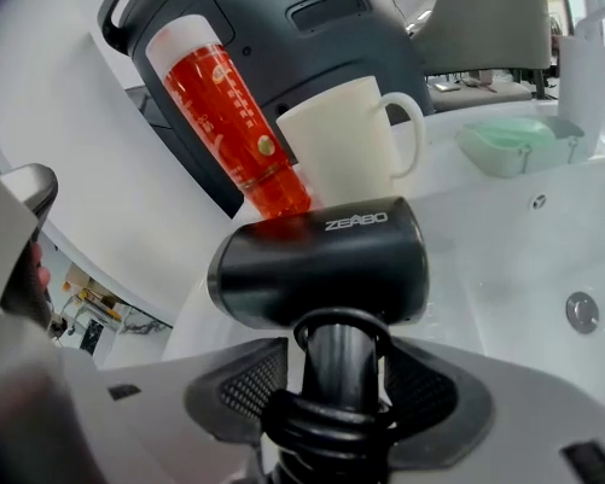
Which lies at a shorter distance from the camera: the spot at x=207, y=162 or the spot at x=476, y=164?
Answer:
Pretty sure it's the spot at x=476, y=164.
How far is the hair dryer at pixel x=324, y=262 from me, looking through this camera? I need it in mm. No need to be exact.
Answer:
94 millimeters from the camera.
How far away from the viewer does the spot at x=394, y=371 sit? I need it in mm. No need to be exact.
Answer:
Roughly 80 millimeters from the viewpoint.
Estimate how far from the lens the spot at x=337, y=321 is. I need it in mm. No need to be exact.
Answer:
Close to 87 millimeters.
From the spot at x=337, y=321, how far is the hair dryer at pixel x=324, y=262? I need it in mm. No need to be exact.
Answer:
Just about 31 millimeters.
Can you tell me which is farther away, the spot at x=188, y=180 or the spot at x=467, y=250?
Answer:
The spot at x=188, y=180 is the more distant one.
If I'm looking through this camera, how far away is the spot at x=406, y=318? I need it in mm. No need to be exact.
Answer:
Around 89 millimeters.
